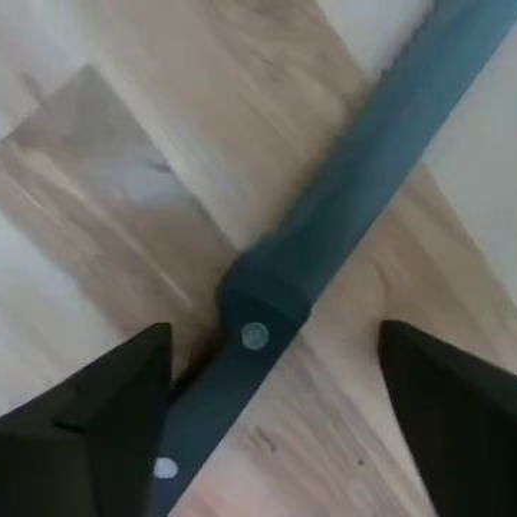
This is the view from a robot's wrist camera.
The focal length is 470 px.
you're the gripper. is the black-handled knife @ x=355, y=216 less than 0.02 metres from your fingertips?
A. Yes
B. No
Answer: B
